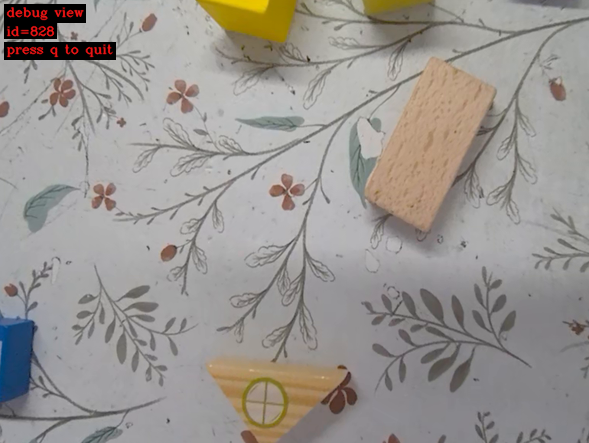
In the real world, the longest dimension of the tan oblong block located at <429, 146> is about 6.0 cm.
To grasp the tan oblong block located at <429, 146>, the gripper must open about 2.9 cm.
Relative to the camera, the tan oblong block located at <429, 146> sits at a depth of 20.3 cm.
